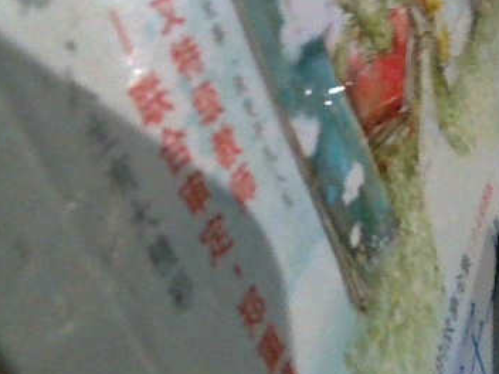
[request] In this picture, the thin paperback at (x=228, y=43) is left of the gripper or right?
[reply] left
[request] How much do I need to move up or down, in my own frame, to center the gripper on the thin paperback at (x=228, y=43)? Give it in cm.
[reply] 4.5 up
